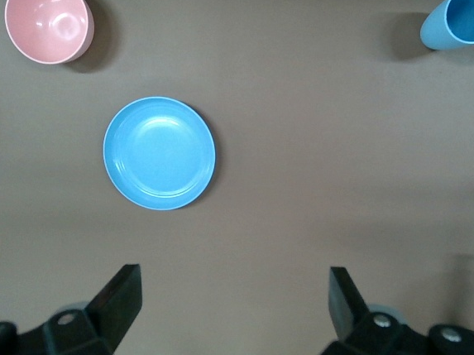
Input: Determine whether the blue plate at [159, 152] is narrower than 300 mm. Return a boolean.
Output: true
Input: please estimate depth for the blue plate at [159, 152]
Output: 57.2 cm
